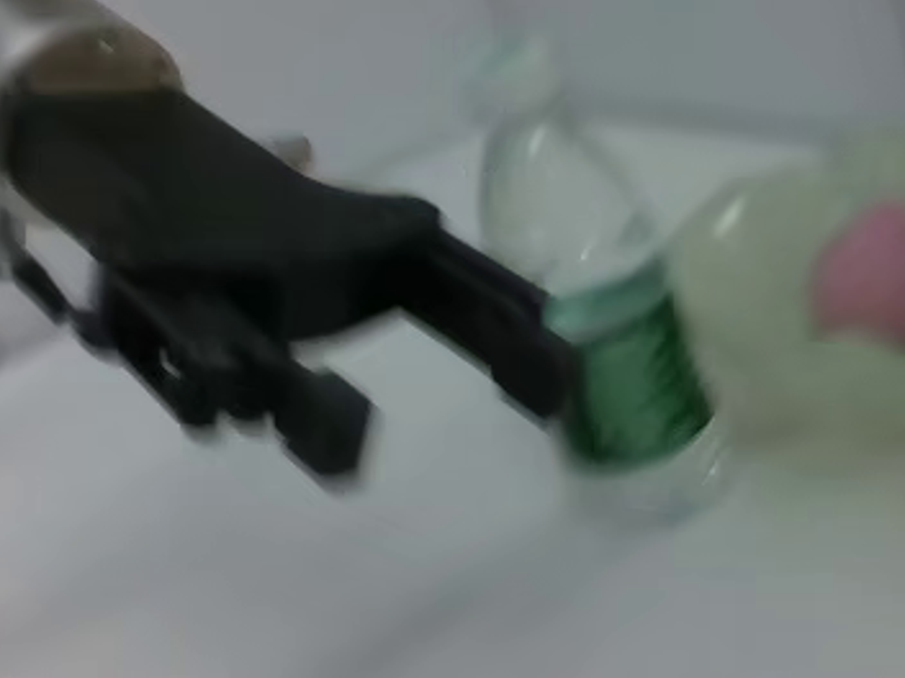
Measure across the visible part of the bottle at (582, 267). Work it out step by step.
True span ≈ 17.2 cm
Endpoints: (501, 50), (675, 514)
Span in pixels = √((675 − 501)² + (514 − 50)²) = 496 px
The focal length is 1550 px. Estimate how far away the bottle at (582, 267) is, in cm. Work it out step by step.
Distance = focal length × true span / span in pixels = 1550 × 17.2 / 496 = 53.8 cm
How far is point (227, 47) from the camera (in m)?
1.005
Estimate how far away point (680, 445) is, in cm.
53.8
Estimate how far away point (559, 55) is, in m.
1.068
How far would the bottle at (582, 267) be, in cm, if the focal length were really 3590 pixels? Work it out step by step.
Distance = focal length × true span / span in pixels = 3590 × 17.2 / 496 = 124.5 cm
